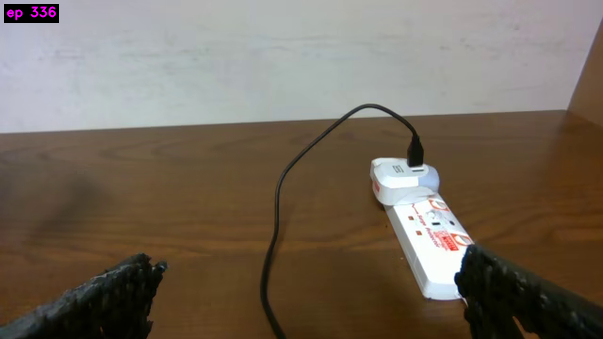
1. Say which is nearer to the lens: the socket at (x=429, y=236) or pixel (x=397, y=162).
The socket at (x=429, y=236).
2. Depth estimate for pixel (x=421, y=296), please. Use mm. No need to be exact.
272 millimetres.
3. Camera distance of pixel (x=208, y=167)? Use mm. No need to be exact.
479 millimetres.
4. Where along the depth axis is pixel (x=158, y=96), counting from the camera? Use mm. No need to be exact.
587 millimetres.
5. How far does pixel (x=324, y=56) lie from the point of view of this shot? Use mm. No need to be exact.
560 millimetres.
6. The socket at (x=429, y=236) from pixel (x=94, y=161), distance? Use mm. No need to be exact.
523 millimetres.
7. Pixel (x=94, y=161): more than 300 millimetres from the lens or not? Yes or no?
Yes.
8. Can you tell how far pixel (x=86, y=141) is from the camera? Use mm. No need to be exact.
576 millimetres.
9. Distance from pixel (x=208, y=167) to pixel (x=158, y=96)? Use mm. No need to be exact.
217 millimetres.
